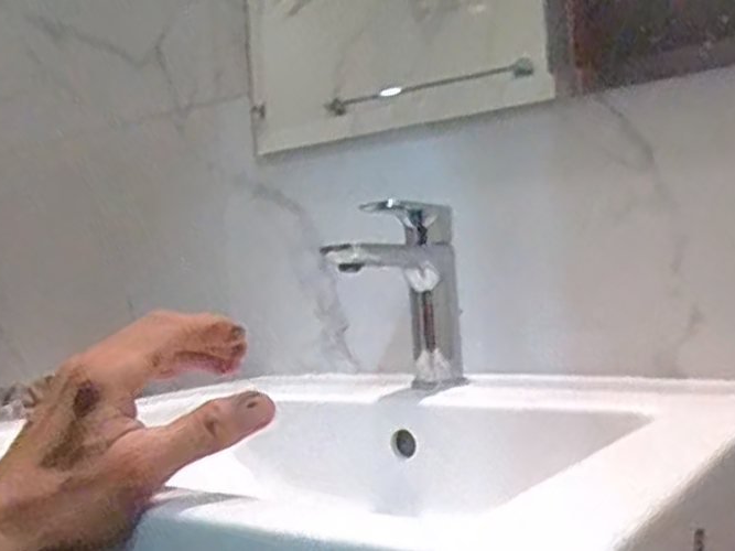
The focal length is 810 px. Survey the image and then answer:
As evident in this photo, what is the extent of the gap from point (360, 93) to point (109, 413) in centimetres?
211.6

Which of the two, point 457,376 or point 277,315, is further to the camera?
point 277,315

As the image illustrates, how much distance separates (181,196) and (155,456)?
795 millimetres

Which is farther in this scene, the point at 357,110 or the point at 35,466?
the point at 357,110

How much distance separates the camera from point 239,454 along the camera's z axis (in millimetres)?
663

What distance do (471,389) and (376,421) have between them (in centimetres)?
8.5

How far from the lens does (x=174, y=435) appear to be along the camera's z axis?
1.158 feet

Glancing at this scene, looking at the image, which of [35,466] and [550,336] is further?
[550,336]

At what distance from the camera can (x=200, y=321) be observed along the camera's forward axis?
1.327 feet

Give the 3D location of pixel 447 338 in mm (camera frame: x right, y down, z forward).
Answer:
(70, 55, 701)

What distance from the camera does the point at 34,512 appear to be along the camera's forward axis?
1.135 ft

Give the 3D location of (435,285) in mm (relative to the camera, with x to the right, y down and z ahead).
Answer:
(58, 9, 680)

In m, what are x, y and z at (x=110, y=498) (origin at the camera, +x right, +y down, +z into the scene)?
(-0.109, 0.095, 0.350)

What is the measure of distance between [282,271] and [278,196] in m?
0.090

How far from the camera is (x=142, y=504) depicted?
1.172 ft

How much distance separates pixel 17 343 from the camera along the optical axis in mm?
1165

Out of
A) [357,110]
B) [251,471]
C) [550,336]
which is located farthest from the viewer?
[357,110]

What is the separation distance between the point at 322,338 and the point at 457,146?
0.255 m

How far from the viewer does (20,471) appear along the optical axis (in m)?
0.354

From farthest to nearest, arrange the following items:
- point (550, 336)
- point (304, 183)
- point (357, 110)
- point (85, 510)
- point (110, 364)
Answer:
1. point (357, 110)
2. point (304, 183)
3. point (550, 336)
4. point (110, 364)
5. point (85, 510)

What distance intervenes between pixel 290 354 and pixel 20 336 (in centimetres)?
47.9

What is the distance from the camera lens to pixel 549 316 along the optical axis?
0.754 m

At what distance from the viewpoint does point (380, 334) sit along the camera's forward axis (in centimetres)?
84.6
